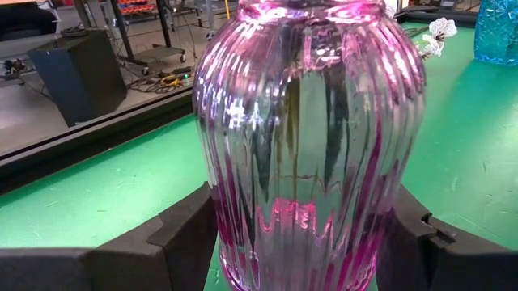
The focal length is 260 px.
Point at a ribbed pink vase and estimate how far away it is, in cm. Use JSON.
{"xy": [310, 84], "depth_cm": 5.6}
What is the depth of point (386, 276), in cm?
7.9
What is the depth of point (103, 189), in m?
0.161
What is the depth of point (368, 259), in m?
0.084
